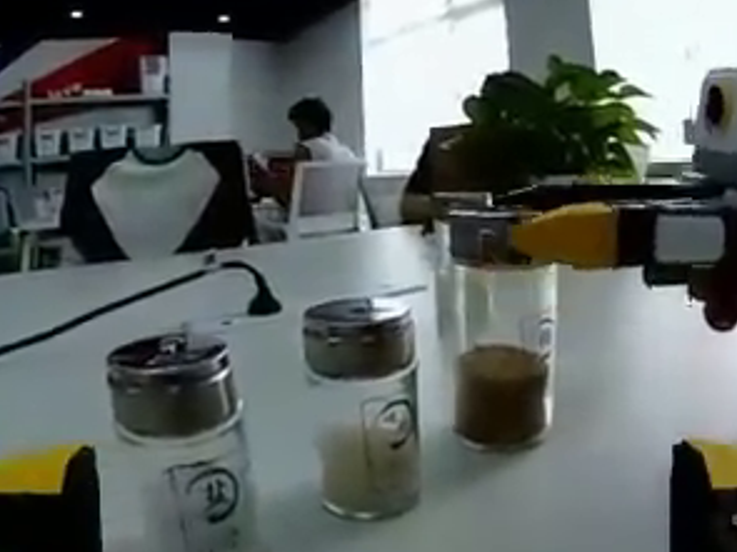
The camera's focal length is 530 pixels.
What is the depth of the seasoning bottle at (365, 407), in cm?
21.1
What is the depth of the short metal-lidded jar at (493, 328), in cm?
26.2
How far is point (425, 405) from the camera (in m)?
0.313
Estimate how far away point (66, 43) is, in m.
4.271
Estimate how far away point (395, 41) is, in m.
4.073
